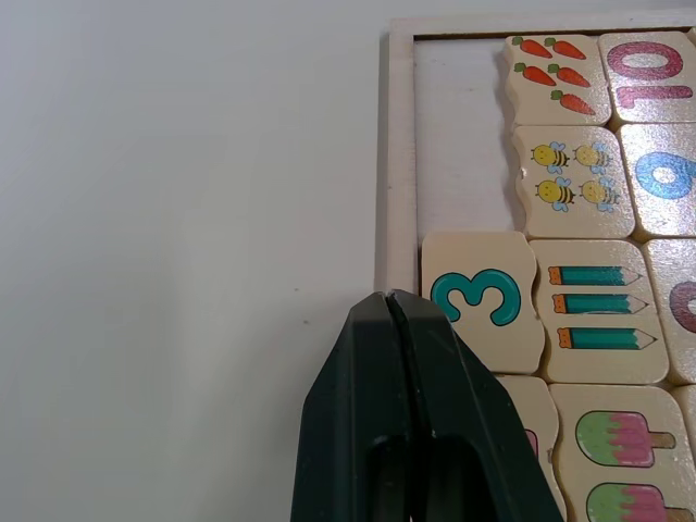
Checking the spot at (493, 388) against the spot at (593, 362), the farther from the camera turns out to be the spot at (593, 362).
From the look of it, the spot at (465, 349) is 8cm from the camera.
The depth of the spot at (487, 252) is 11cm.
